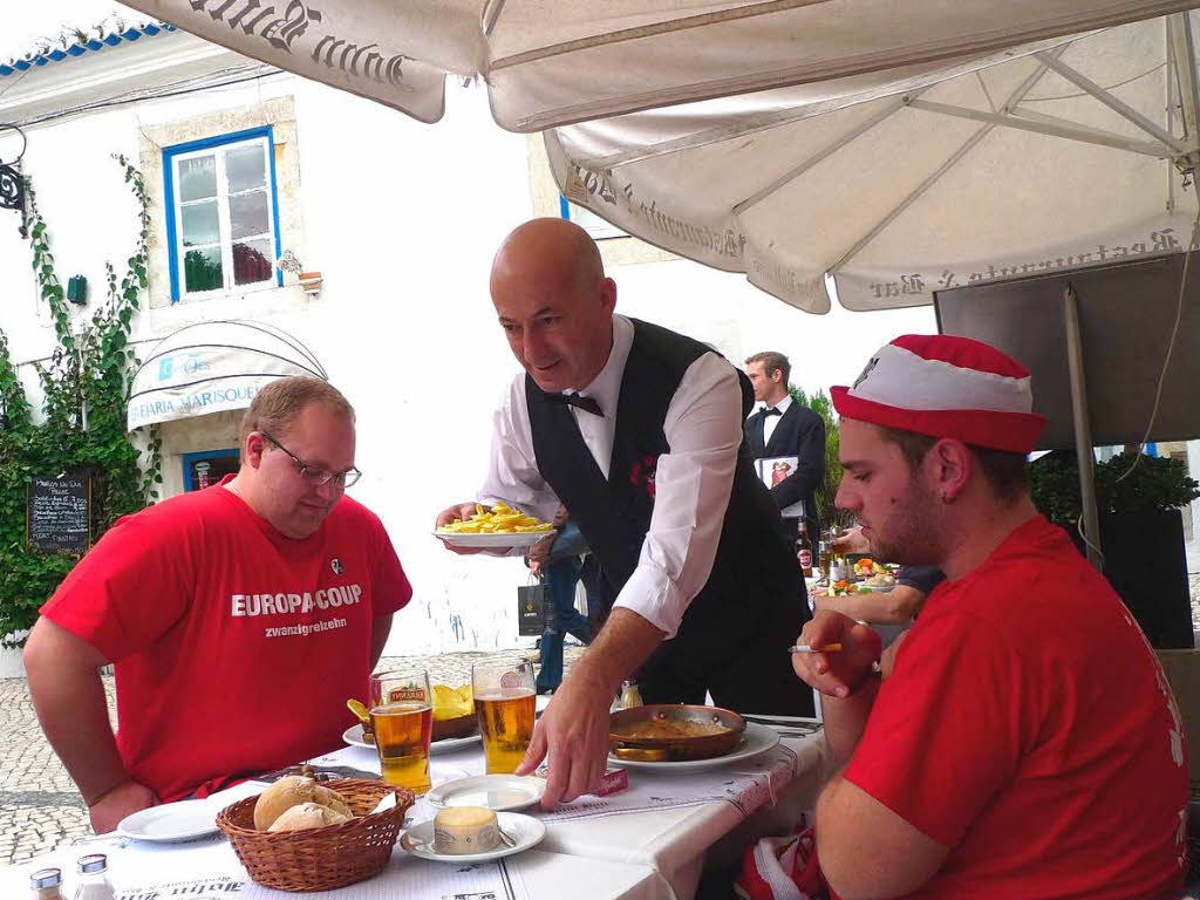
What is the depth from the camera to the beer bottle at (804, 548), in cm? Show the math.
Edge pixels: (804, 520), (807, 577)
Real size parallel to the image plane ≈ 35.1 cm
Size in the image = √((807 - 804)² + (577 - 520)²) = 57 px
Focal length ≈ 1030 px
Distance from the camera = focal length · real size / size in the image = 1030 · 35.1 / 57 = 634.3 cm
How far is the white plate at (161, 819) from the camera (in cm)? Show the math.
Edge pixels: (117, 829), (216, 818)
Real size parallel to the image plane ≈ 16.2 cm
Size in the image = √((216 - 117)² + (829 - 818)²) = 100 px
Distance from the camera = focal length · real size / size in the image = 1030 · 16.2 / 100 = 166.9 cm
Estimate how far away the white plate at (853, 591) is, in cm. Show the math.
Edge pixels: (812, 594), (894, 586)
Real size parallel to the image plane ≈ 35.2 cm
Size in the image = √((894 - 812)² + (594 - 586)²) = 82 px
Distance from the camera = focal length · real size / size in the image = 1030 · 35.2 / 82 = 442.1 cm
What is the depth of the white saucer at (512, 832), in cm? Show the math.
Edge pixels: (400, 846), (546, 830)
Real size parallel to the image plane ≈ 22.1 cm
Size in the image = √((546 - 400)² + (846 - 830)²) = 147 px
Distance from the camera = focal length · real size / size in the image = 1030 · 22.1 / 147 = 154.9 cm
